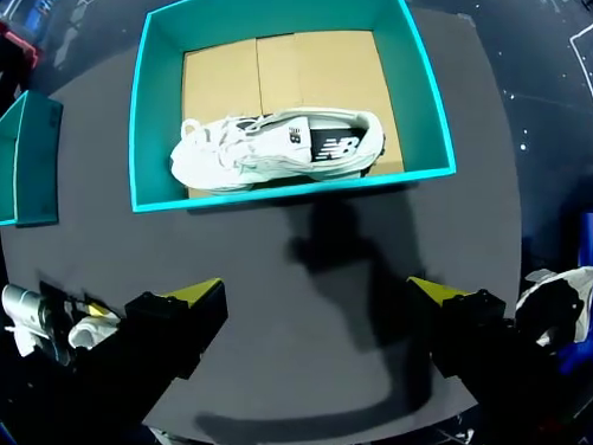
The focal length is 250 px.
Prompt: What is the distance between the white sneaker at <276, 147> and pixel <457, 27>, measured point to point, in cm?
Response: 50.1

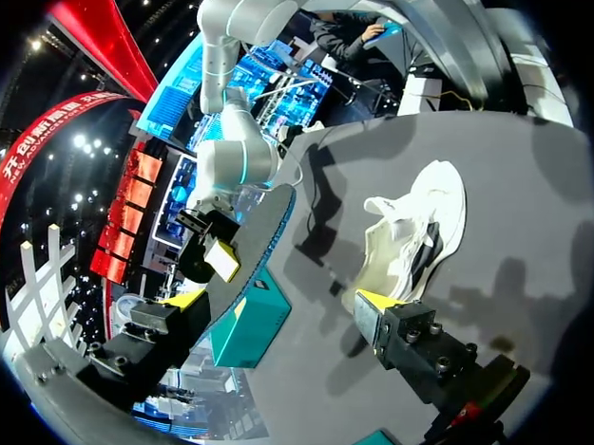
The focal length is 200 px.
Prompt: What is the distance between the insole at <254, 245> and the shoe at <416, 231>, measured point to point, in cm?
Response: 19.7

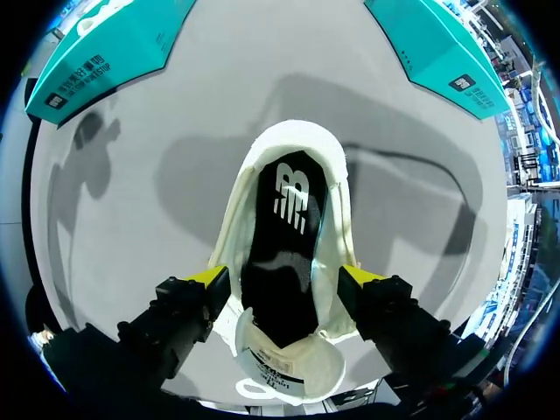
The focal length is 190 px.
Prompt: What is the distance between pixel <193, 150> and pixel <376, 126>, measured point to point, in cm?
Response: 23.5

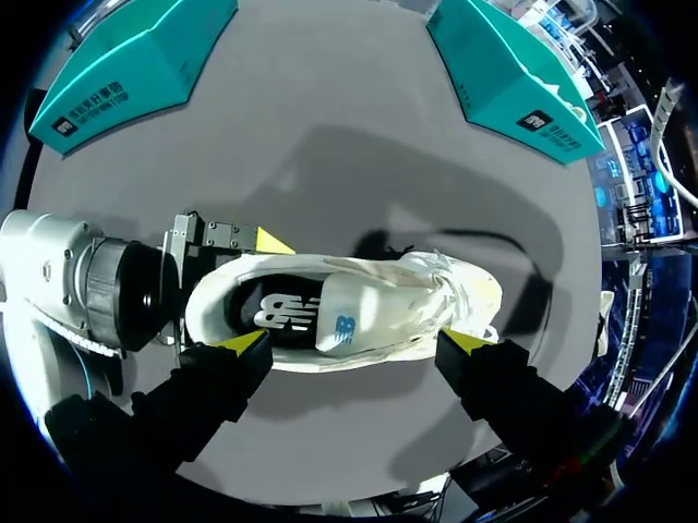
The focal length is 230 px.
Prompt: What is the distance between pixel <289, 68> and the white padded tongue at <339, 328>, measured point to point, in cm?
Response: 32.6

